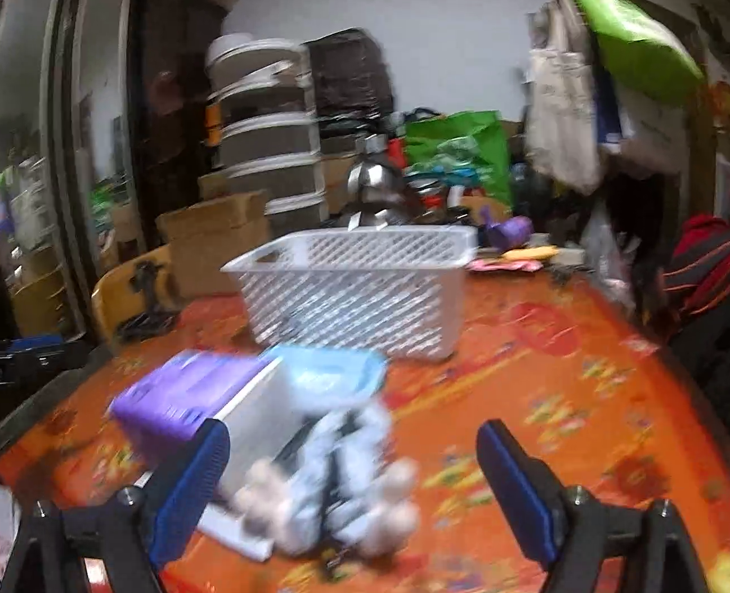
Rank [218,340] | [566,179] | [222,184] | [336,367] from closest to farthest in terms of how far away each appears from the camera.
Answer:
[336,367] < [218,340] < [566,179] < [222,184]

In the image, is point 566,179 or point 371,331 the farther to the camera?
point 566,179

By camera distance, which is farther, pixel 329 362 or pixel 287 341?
pixel 287 341

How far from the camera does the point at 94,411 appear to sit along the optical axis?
0.338 meters

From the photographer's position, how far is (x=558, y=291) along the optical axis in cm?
57.3

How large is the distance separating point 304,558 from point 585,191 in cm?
97.7

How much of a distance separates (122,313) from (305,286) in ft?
1.800

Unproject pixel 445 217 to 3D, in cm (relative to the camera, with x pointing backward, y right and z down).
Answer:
(-76.9, 18.5, -18.4)

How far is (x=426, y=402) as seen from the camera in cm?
33.3

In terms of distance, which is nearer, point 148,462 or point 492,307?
point 148,462

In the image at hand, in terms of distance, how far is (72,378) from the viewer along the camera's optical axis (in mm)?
420

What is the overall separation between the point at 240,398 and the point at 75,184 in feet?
3.323

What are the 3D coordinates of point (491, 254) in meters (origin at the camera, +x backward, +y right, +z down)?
(-0.700, 0.268, -0.092)

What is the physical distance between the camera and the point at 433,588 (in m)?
0.154

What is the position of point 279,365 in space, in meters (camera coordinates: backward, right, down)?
(-0.245, -0.063, 0.051)

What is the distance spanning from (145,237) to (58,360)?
105.0cm

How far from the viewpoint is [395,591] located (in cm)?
15.4

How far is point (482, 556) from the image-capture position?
0.170m

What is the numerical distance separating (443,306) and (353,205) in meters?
0.335

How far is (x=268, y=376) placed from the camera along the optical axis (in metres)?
0.231

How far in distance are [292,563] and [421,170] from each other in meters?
1.220

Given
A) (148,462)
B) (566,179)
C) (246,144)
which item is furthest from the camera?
(566,179)

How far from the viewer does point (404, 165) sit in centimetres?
129.8
